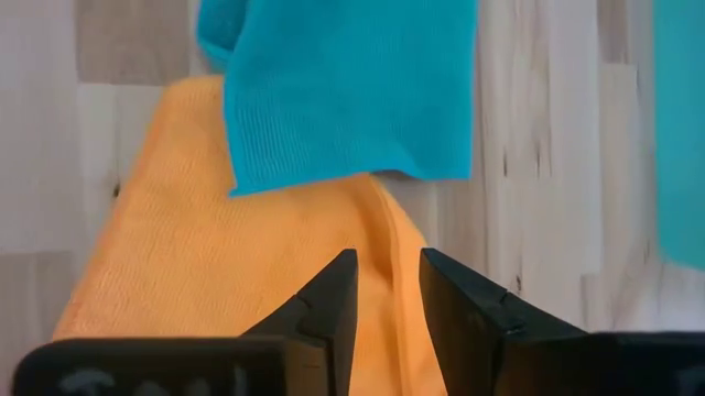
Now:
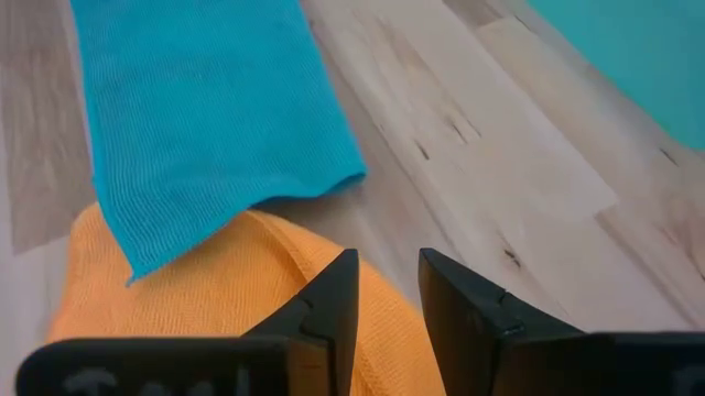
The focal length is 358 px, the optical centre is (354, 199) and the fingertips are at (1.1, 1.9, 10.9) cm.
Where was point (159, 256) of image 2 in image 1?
[268, 180]
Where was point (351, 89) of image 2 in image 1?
[479, 68]
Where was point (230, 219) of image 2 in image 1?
[347, 175]
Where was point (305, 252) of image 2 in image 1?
[399, 233]
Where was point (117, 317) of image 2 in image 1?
[199, 209]
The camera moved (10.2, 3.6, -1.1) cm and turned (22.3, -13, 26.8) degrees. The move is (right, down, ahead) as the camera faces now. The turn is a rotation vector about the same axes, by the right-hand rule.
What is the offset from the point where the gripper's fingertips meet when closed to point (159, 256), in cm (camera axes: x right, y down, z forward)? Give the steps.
In image 1: (268, 180)
Lens distortion: small
Corrected for the turn = (268, 180) rotated by (-22.3, 13, -26.8) degrees = (380, 343)
Disparity in x = 380 − 159 = 221 px
Pixels from centre = 380 − 354 = 26 px
Depth = (focal length × move right − pixels from centre × move ahead) / disparity = (358 × 10.2 − 26 × (-1.1)) / 221 = (3651.6 − (-28.6)) / 221 = 3680.2 / 221 = 16.7 cm
Right of the camera = (x − centre x) × depth / focal length = (159 − 354) × 16.7 / 358 = -9.1 cm
Down from the camera = (y − centre y) × depth / focal length = (256 − 199) × 16.7 / 358 = 2.7 cm
Offset = (right, down, depth) − fingertips = (-9.1, 2.7, 16.7) − (1.1, 1.9, 10.9) = (-10.2, 0.8, 5.8) cm
Would closing now pinch that exact spot? no
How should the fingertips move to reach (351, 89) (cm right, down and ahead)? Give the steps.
In image 1: (479, 68)
Lens distortion: small
Corrected for the turn = (479, 68) rotated by (-22.3, 13, -26.8) degrees = (517, 144)
Disparity in x = 517 − 351 = 166 px
Pixels from centre = 517 − 354 = 163 px
Depth = (focal length × move right − pixels from centre × move ahead) / disparity = (358 × 10.2 − 163 × (-1.1)) / 166 = (3651.6 − (-179.3)) / 166 = 3830.9 / 166 = 23.1 cm
Right of the camera = (x − centre x) × depth / focal length = (351 − 354) × 23.1 / 358 = -0.2 cm
Down from the camera = (y − centre y) × depth / focal length = (89 − 199) × 23.1 / 358 = -7.1 cm
Offset = (right, down, depth) − fingertips = (-0.2, -7.1, 23.1) − (1.1, 1.9, 10.9) = (-1.3, -9.0, 12.2) cm
Would closing now pinch that exact spot? no
